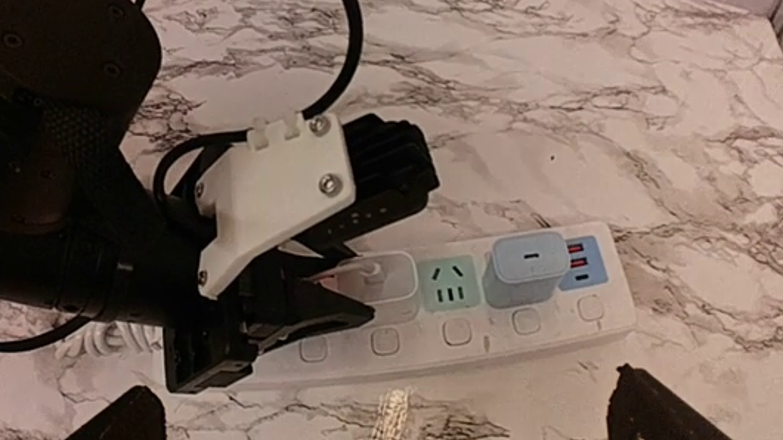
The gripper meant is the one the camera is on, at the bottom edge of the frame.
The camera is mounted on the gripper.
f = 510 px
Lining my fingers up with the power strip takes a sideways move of 3.6 centimetres to the right.
